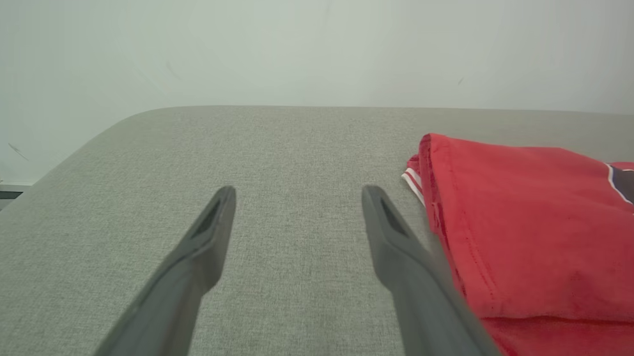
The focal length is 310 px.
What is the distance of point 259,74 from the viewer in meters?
0.625

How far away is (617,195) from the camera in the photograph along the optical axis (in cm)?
23.1

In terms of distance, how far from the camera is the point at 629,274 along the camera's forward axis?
187 millimetres

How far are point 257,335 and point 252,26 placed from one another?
0.559 metres

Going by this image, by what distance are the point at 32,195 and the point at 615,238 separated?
509mm

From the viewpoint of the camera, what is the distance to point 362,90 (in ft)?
2.130

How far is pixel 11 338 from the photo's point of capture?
0.170 metres

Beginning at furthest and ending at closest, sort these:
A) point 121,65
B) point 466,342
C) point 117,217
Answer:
point 121,65 > point 117,217 > point 466,342

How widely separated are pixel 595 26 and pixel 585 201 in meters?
0.577

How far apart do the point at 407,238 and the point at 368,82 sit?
60.3 cm

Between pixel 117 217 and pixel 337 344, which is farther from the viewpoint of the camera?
pixel 117 217

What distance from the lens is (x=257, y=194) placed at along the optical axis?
27.8 cm

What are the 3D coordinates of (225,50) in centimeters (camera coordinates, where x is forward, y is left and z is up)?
(59.8, 18.0, 25.2)

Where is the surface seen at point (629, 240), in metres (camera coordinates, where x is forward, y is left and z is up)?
(0.202, -0.203, -0.041)

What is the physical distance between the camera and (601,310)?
174 millimetres

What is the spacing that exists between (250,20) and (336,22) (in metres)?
0.161

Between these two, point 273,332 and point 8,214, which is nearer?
point 273,332

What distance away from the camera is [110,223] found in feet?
0.820

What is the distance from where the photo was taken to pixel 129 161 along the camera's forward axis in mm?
338

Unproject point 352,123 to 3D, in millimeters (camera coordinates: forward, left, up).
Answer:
(413, -47, 72)

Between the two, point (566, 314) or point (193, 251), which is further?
point (566, 314)

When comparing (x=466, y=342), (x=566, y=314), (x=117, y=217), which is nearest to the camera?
(x=466, y=342)

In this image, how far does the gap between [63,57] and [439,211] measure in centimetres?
75.9
